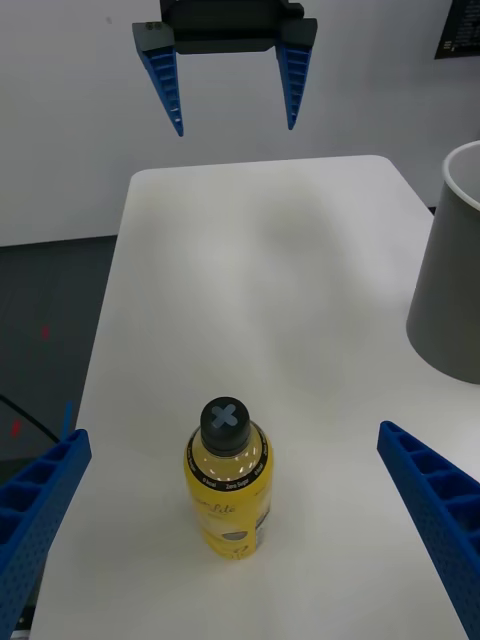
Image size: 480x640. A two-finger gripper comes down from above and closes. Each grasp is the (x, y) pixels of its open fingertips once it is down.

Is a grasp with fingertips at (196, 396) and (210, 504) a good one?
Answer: Yes

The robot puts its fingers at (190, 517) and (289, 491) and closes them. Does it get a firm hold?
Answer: No

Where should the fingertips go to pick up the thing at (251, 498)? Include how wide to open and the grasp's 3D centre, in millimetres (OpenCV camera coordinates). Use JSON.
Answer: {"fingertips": [[181, 462], [272, 441]], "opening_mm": 60, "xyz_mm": [-5, 82, 249]}

